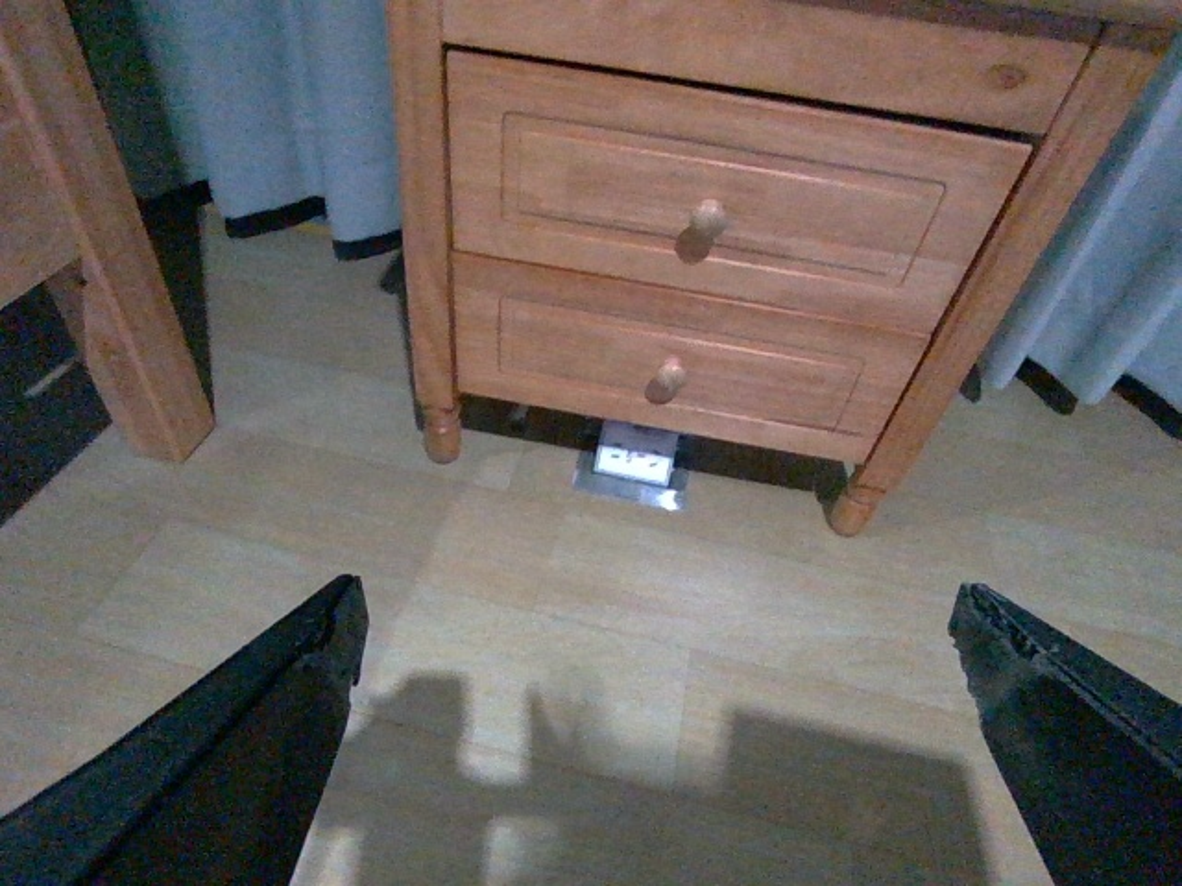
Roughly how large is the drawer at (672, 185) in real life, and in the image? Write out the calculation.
Real size ≈ 36.8 cm
Endpoints: (452, 147), (981, 240)
Size in the image = √((981 - 452)² + (240 - 147)²) = 537 px
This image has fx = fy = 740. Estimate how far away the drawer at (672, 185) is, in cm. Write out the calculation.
Distance = focal length · real size / size in the image = 740 · 36.8 / 537 = 50.7 cm
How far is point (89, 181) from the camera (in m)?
0.552
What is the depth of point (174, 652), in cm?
60.1
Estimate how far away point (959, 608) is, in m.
0.101
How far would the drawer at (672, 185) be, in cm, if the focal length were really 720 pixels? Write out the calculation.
Distance = focal length · real size / size in the image = 720 · 36.8 / 537 = 49.3 cm
